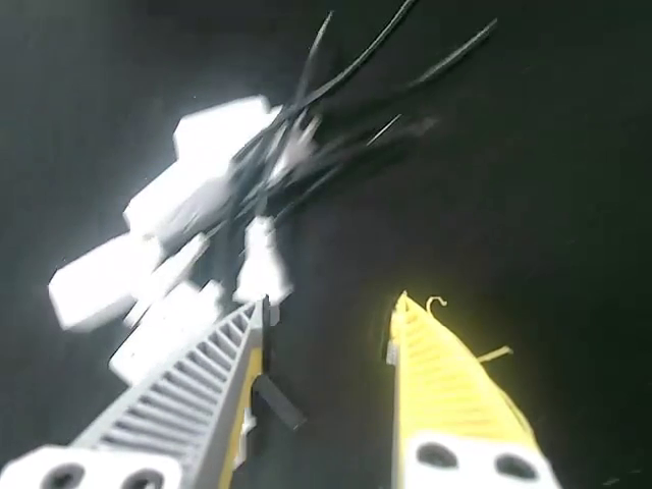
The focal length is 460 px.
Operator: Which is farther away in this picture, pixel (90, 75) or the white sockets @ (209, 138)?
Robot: pixel (90, 75)
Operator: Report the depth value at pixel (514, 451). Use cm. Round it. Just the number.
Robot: 7
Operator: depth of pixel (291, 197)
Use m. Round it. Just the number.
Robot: 0.24
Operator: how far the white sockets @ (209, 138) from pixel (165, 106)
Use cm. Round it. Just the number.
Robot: 7
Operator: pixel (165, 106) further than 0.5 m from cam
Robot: no
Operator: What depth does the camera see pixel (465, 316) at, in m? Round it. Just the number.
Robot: 0.21
